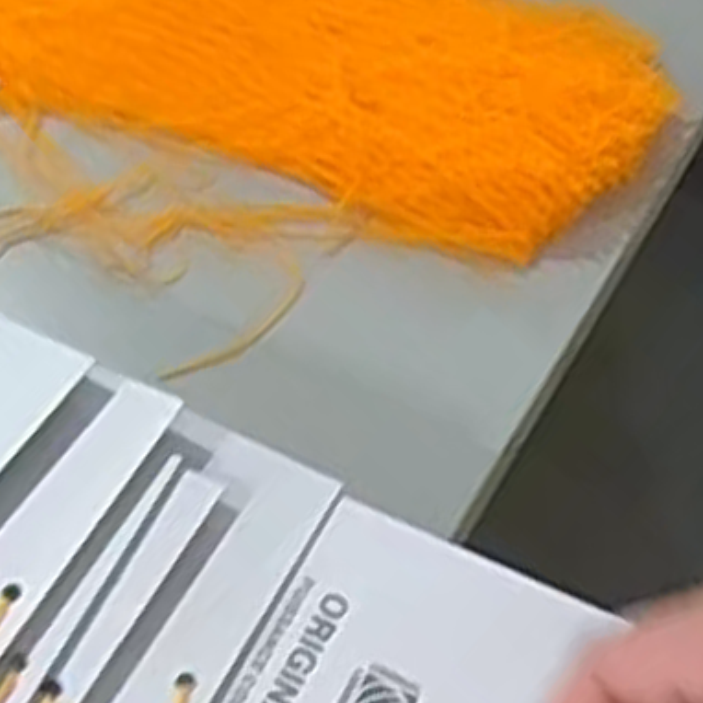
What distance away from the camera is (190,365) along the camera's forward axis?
20.37 inches

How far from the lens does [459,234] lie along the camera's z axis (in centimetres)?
54.5

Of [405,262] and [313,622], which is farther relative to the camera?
[405,262]

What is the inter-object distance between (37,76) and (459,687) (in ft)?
1.136

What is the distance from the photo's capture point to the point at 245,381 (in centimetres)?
51.4

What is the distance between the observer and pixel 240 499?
41.7 cm

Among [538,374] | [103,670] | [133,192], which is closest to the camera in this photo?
[103,670]

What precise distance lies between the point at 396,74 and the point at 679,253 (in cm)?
121.1

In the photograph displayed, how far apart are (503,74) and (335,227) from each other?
93 millimetres

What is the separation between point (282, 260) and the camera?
0.548m

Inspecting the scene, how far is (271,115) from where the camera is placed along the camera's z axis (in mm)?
572

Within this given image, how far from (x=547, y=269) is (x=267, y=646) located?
218mm

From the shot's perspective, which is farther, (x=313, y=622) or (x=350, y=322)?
(x=350, y=322)

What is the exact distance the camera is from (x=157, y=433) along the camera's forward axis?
16.57 inches

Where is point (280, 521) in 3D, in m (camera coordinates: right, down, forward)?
(-0.022, 0.052, 0.415)

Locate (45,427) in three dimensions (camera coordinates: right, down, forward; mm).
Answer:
(-94, 23, 415)

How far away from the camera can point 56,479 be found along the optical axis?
0.407 m

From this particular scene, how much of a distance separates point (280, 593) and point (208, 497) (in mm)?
37

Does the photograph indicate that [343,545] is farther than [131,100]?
No

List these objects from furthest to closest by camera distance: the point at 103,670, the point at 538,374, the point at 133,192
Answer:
the point at 133,192 → the point at 538,374 → the point at 103,670

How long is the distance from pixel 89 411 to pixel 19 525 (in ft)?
0.140

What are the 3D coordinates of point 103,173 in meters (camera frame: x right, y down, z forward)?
(-0.105, -0.075, 0.576)

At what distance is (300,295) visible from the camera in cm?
53.6
